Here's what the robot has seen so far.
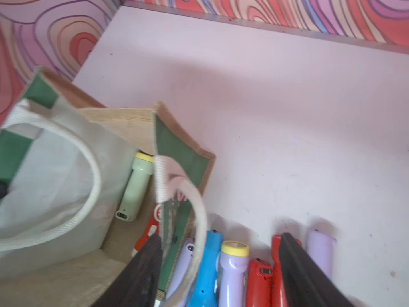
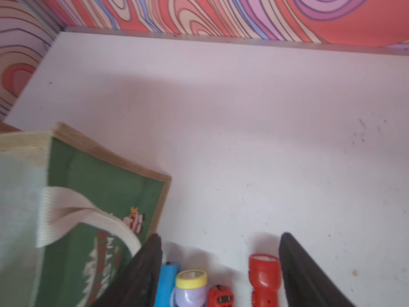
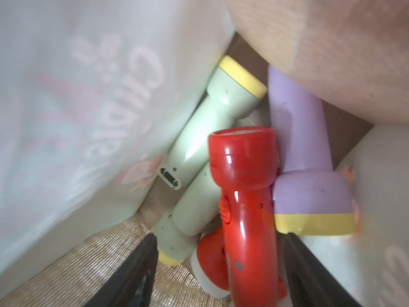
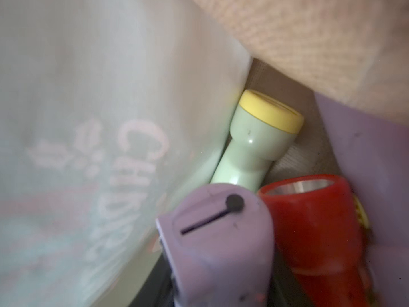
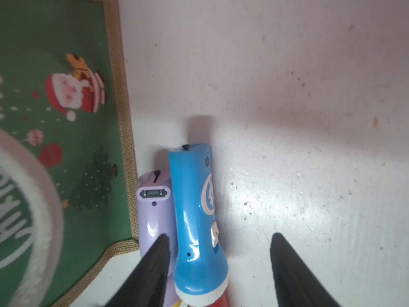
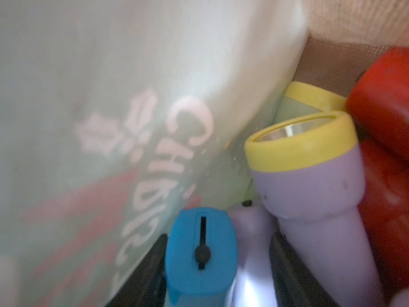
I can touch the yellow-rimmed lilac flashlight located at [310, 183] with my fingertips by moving 3.4 centimeters right, 4.0 centimeters up and 0.4 centimeters back.
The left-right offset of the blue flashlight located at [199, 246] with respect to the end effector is 0.9 centimeters left.
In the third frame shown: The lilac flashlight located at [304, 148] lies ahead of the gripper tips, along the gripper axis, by 4.5 centimeters.
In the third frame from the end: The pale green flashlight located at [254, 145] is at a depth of 13.2 centimeters.
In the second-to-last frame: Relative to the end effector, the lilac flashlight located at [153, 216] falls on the left.
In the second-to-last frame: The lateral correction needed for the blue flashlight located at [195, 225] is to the left.
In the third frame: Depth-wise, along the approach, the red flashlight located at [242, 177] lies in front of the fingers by 2.5 centimeters.
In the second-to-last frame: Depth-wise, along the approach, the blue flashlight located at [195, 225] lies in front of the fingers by 4.4 centimeters.
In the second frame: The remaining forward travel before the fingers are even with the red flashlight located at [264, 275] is 9.1 centimeters.
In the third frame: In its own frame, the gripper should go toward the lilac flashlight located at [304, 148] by 5.3 centimeters right and 2.5 centimeters up.
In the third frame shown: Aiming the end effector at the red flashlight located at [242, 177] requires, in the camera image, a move up.
